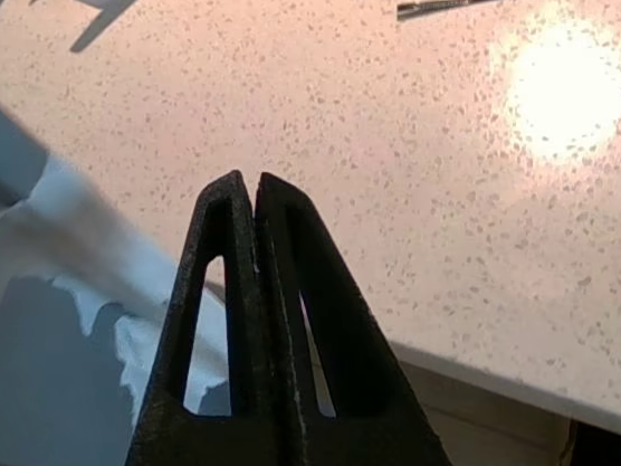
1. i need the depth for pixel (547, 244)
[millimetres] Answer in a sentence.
The camera is 391 millimeters from pixel (547, 244).
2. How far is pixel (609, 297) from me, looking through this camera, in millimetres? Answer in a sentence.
Pixel (609, 297) sits about 374 millimeters away.
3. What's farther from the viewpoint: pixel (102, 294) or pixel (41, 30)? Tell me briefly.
Looks like pixel (41, 30).
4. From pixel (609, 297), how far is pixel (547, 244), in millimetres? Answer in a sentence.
It's about 38 millimeters.
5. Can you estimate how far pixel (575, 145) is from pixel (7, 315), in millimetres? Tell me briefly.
About 344 millimeters, straight-line.
